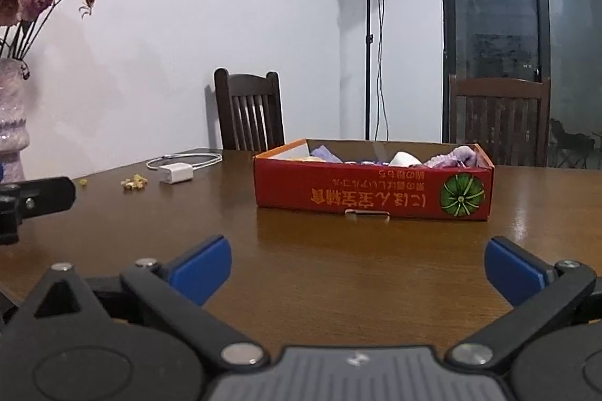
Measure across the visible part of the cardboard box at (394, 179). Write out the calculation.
Physical size: about 33.1 cm
Opposite edges: (254, 174), (492, 183)
Apparent size = sqrt((492 - 254)^2 + (183 - 174)^2) = 238 px
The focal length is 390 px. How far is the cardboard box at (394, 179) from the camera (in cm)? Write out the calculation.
Depth = focal length * physical size / apparent size = 390 * 33.1 / 238 = 54.2 cm
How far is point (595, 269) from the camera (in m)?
0.34
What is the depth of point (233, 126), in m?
1.16
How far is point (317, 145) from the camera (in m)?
0.77
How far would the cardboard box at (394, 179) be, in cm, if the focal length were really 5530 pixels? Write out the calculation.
Depth = focal length * physical size / apparent size = 5530 * 33.1 / 238 = 769.1 cm
